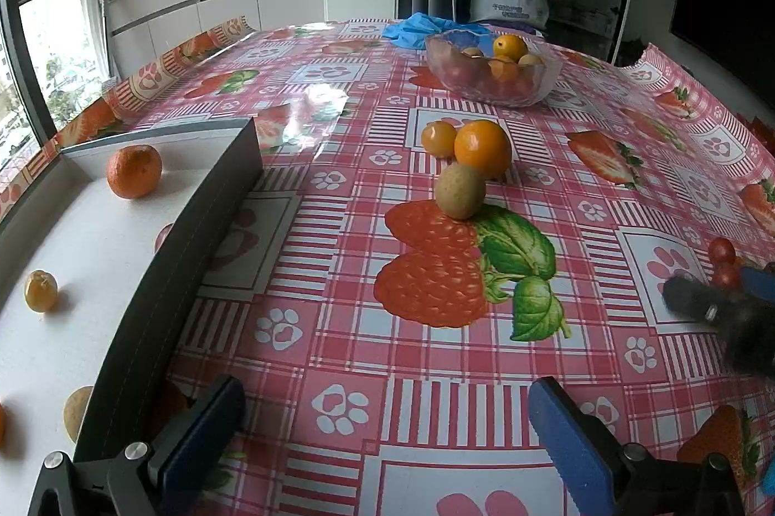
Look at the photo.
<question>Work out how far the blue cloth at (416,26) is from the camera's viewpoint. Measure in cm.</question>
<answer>38 cm</answer>
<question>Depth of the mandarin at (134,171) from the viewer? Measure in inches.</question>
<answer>6 in</answer>
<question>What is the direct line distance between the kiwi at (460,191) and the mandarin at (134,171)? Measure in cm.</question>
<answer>19 cm</answer>
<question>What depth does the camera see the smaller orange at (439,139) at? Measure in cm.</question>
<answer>19 cm</answer>
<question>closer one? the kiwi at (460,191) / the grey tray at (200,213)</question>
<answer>the grey tray</answer>
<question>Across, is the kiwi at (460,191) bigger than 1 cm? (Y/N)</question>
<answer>Y</answer>
